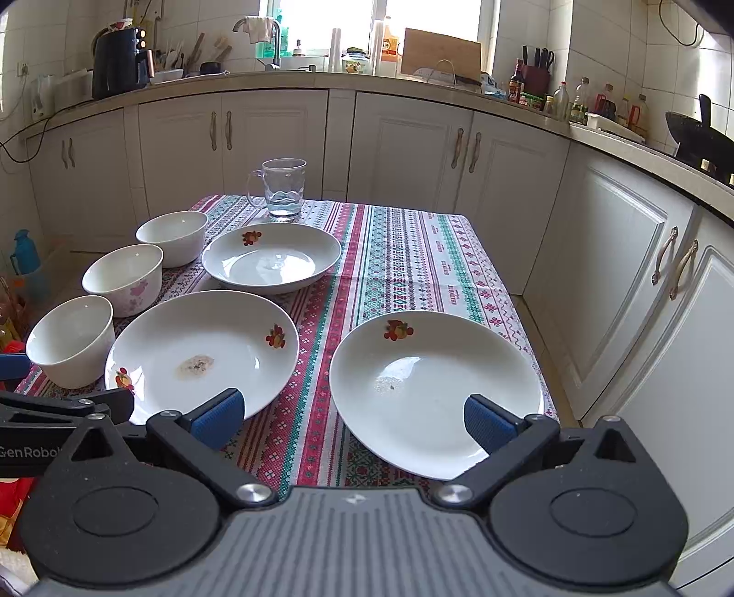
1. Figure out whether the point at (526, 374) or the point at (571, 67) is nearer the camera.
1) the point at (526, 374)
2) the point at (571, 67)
1
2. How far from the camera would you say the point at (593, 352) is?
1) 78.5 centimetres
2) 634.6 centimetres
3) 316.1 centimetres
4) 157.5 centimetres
1
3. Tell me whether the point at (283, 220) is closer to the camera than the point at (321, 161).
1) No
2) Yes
2
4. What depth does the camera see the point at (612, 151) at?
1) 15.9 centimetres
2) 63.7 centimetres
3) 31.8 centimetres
2
